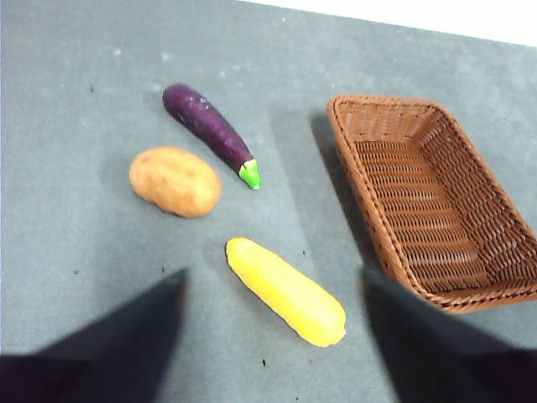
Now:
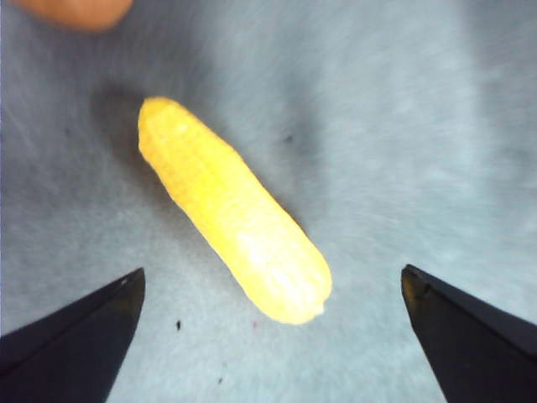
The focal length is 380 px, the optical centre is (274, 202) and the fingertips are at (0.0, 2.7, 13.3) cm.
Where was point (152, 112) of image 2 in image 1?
[233, 243]
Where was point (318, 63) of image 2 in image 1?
[310, 214]
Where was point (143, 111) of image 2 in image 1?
[228, 244]
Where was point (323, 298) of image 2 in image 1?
[343, 324]
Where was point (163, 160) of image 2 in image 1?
[242, 262]
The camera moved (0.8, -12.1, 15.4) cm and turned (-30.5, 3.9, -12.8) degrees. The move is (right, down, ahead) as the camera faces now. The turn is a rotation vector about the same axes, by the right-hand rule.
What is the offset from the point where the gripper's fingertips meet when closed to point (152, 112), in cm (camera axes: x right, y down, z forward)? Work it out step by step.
Same point in image 1: (233, 243)
Lens distortion: small
With the camera's turn undone = (233, 243) rotated by (30.5, -3.9, 12.8) degrees = (217, 16)
Shift in y = 16 − 112 = -96 px
Pixels from centre = 16 − 202 = -186 px
Depth = (focal length × move down − pixels from centre × move ahead) / shift = (380 × (-12.1) − (-186) × 15.4) / (-96) = (-4598 − (-2864.4)) / (-96) = -1733.6 / (-96) = 18.1 cm
Right of the camera = (x − centre x) × depth / focal length = (152 − 274) × 18.1 / 380 = -5.8 cm
Down from the camera = (y − centre y) × depth / focal length = (112 − 202) × 18.1 / 380 = -4.3 cm
Offset = (right, down, depth) − fingertips = (-5.8, -4.3, 18.1) − (0.0, 2.7, 13.3) = (-5.8, -7.0, 4.8) cm
Is that point where the fingertips would close? no
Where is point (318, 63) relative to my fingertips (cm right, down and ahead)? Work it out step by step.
Same point in image 1: (310, 214)
Lens distortion: small
With the camera's turn undone = (310, 214) rotated by (30.5, -3.9, 12.8) degrees = (308, 3)
Shift in y = 3 − 63 = -60 px
Pixels from centre = 3 − 202 = -199 px
Depth = (focal length × move down − pixels from centre × move ahead) / shift = (380 × (-12.1) − (-199) × 15.4) / (-60) = (-4598 − (-3064.6)) / (-60) = -1533.4 / (-60) = 25.6 cm
Right of the camera = (x − centre x) × depth / focal length = (318 − 274) × 25.6 / 380 = 3.0 cm
Down from the camera = (y − centre y) × depth / focal length = (63 − 202) × 25.6 / 380 = -9.4 cm
Offset = (right, down, depth) − fingertips = (3.0, -9.4, 25.6) − (0.0, 2.7, 13.3) = (3.0, -12.1, 12.3) cm
Is that point where the fingertips would close? no
